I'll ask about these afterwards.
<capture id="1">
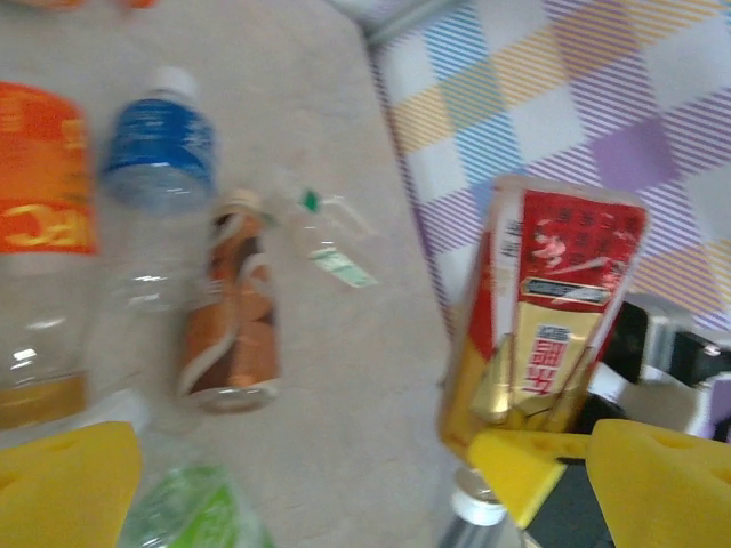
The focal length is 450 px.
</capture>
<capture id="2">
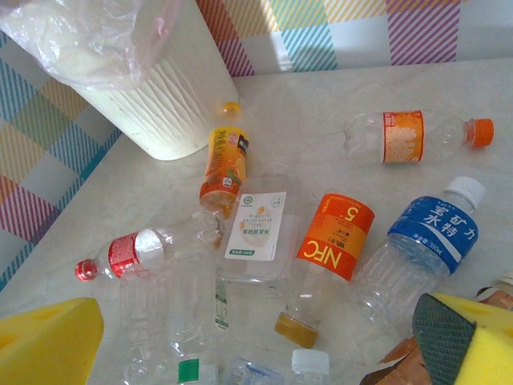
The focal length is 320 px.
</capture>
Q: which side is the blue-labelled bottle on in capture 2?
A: right
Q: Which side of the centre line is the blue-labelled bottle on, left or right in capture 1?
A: left
